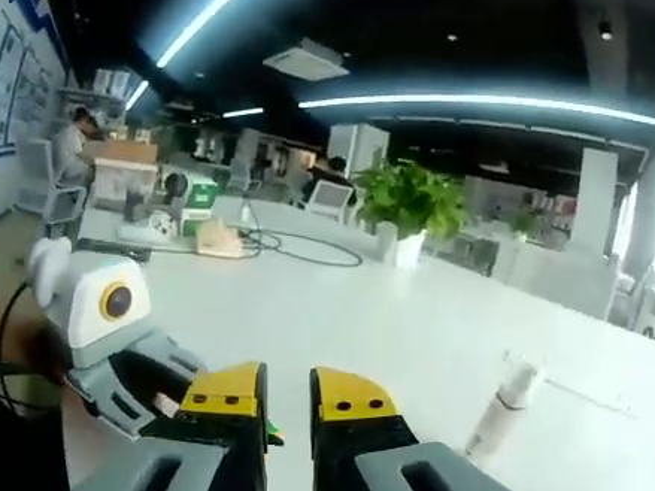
the cover at column 500, row 408 depth estimate = 0.2 metres.
depth excess of the surface at column 555, row 138 over the potted plant at column 411, row 199 = 2.7 metres.
the surface at column 327, row 393 camera range = 0.1 metres.
deeper of the surface at column 457, row 23 and the surface at column 257, row 261 = The surface at column 457, row 23.
dist the surface at column 555, row 138 to the cover at column 500, row 408 = 5.0 metres.
camera range to the surface at column 543, row 33 = 1.8 metres.
